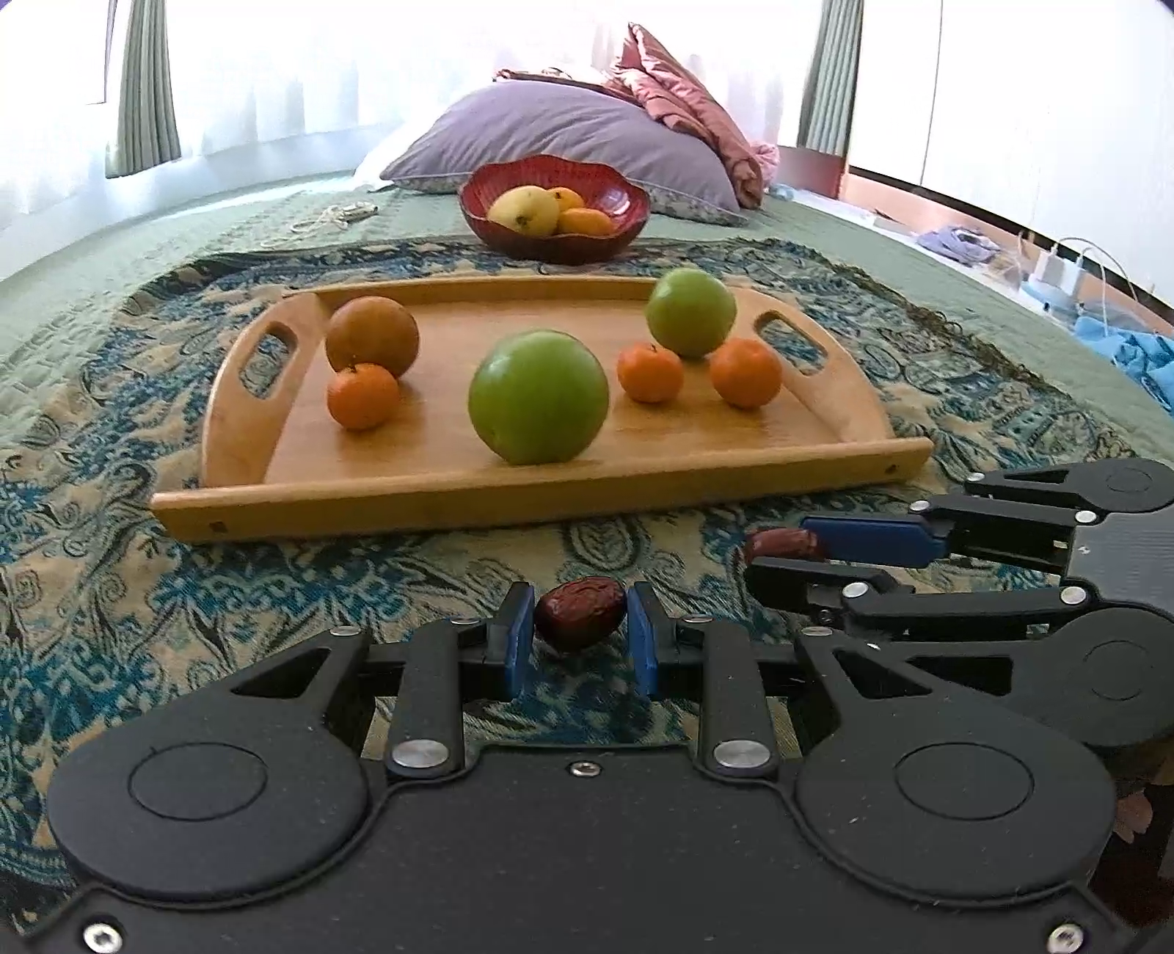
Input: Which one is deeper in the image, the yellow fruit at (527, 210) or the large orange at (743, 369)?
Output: yellow fruit
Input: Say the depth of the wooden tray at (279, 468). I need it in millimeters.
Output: 223
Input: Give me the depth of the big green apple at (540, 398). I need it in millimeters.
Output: 207
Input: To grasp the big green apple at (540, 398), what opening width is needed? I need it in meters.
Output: 0.054
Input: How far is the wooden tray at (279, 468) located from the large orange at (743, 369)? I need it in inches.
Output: 9.4
